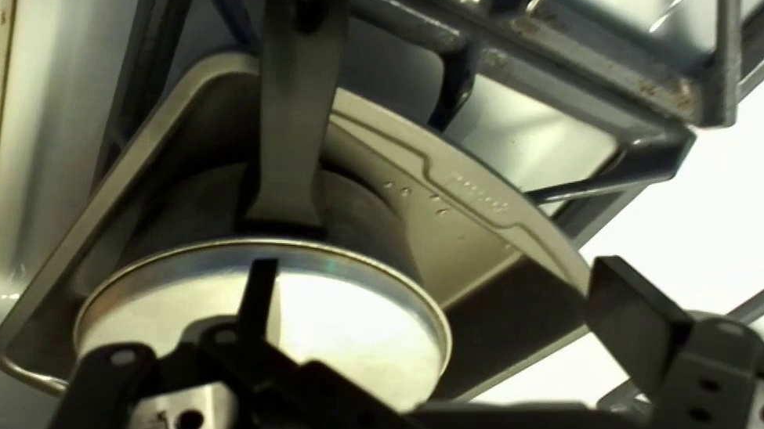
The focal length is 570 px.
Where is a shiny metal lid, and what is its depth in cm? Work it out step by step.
Pixel: (364, 320)
Opposite edges: (102, 285), (451, 342)
Span in pixels = sqrt((451 - 102)^2 + (342 - 285)^2) = 354 px
True span: about 14.0 cm
Depth = focal length * true span / span in pixels = 570 * 14.0 / 354 = 22.5 cm
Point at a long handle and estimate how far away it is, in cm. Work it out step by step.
Pixel: (299, 100)
Opposite edges: (260, 70), (337, 77)
Span in pixels = sqrt((337 - 260)^2 + (77 - 70)^2) = 77 px
True span: about 2.1 cm
Depth = focal length * true span / span in pixels = 570 * 2.1 / 77 = 15.5 cm
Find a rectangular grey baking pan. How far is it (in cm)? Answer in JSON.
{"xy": [483, 187], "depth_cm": 20.7}
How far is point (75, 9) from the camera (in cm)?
23.8
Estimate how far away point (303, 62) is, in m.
0.15
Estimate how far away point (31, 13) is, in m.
0.24
